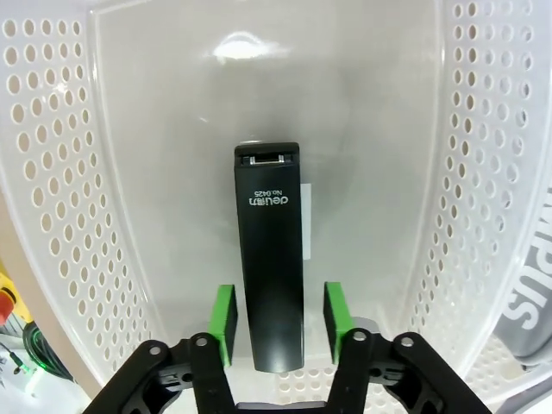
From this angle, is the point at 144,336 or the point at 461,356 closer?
the point at 461,356

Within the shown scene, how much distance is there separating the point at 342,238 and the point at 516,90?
0.13 metres

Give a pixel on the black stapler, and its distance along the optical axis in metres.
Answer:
(270, 259), 0.134 metres

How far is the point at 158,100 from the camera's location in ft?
0.48

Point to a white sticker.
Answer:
(307, 224)

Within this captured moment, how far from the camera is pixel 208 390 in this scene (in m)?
0.08

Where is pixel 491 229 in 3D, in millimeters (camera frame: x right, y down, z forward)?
(101, 8, 124)

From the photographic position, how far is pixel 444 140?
0.511ft

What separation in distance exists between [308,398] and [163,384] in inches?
6.10

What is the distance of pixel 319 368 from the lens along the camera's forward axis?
0.23 m

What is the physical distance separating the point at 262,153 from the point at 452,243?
0.12 metres

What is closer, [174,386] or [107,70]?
[174,386]

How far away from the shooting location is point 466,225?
5.69 inches

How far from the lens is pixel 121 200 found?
6.59 inches

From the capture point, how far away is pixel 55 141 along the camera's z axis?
113 millimetres

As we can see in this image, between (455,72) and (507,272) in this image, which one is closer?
(507,272)

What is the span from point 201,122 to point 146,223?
0.231 feet

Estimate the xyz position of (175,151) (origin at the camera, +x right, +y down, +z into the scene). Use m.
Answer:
(-0.054, -0.032, 0.158)

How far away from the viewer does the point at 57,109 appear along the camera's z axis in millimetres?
111
